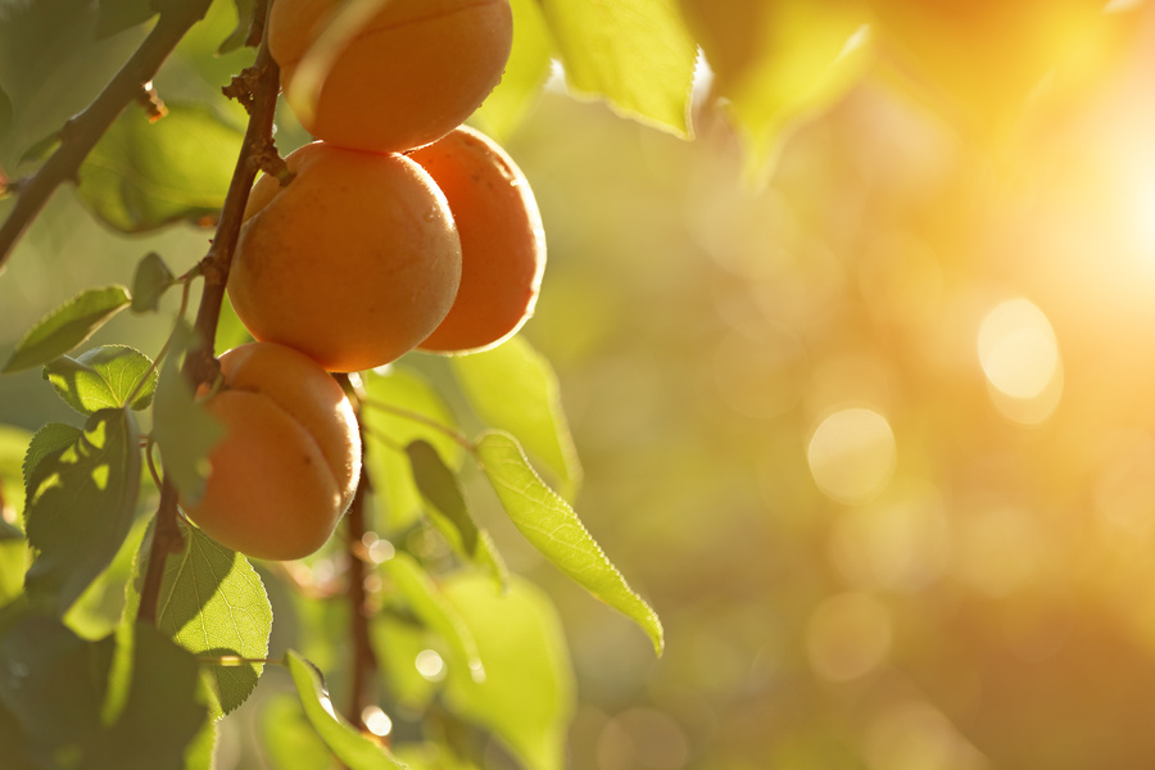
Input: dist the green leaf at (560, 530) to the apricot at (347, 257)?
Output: ~7.4 cm
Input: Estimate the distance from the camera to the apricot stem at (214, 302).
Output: ~27.0 cm
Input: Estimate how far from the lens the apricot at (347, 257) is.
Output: ~27.5 cm
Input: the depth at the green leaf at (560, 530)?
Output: ~31.0 cm
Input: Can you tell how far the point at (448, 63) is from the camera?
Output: ~27.7 cm
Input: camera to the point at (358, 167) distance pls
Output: ~28.1 cm
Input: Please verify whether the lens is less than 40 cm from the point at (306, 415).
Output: yes
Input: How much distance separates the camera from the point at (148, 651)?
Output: ~25.1 cm
